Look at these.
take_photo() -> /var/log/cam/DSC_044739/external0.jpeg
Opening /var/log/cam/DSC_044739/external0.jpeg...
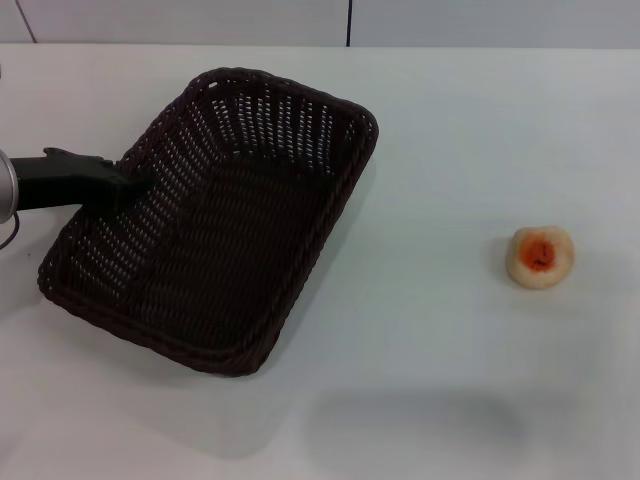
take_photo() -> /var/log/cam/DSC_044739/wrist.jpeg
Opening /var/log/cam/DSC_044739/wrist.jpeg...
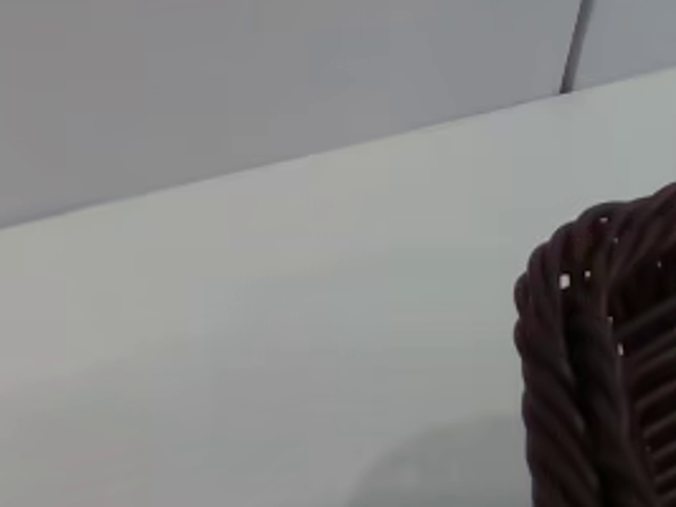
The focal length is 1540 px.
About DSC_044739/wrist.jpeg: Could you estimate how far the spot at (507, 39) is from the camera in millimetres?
Roughly 488 millimetres
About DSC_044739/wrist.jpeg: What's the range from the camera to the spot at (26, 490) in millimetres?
Roughly 380 millimetres
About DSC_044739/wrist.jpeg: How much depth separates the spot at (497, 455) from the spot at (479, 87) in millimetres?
Roughly 95 millimetres
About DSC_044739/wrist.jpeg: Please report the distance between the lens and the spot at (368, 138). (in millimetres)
Roughly 490 millimetres
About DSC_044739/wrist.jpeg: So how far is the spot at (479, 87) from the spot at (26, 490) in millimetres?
Roughly 203 millimetres
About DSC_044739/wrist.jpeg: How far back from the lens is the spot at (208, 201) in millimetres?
Roughly 464 millimetres
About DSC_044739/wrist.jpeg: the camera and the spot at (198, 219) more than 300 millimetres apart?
Yep
